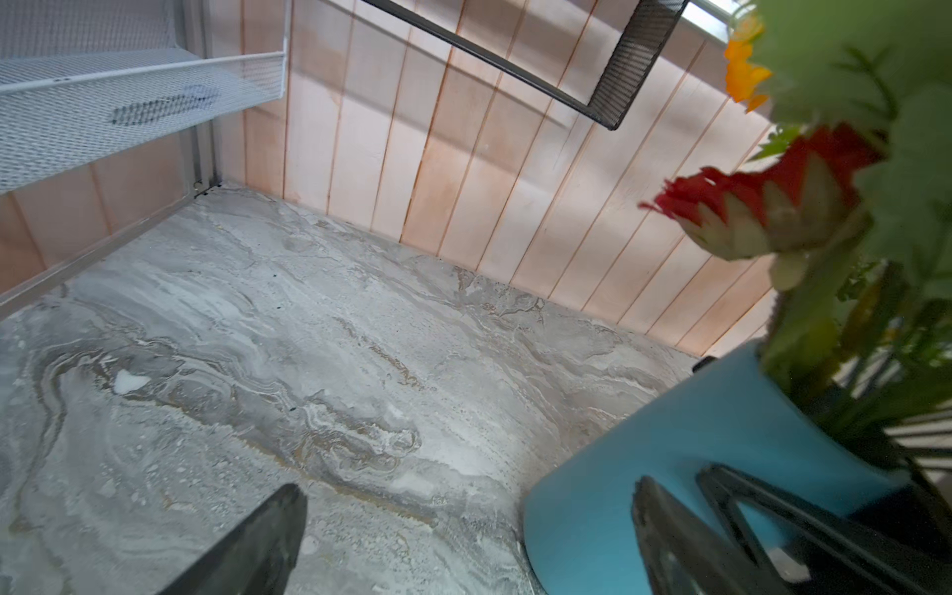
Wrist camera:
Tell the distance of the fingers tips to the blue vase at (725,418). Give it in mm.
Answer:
142
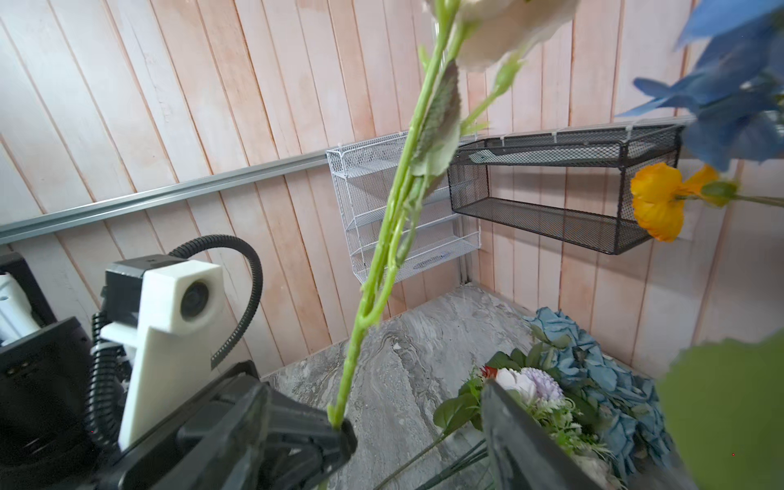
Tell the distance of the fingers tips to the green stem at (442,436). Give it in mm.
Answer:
427
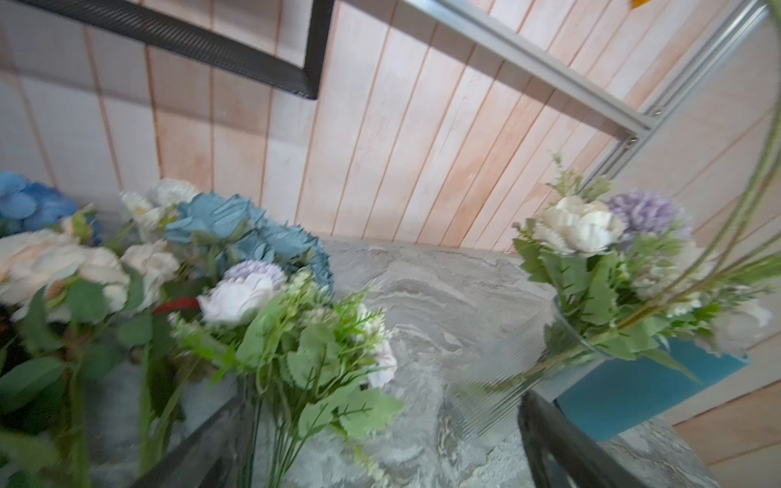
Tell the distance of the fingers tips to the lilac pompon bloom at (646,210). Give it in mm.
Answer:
259
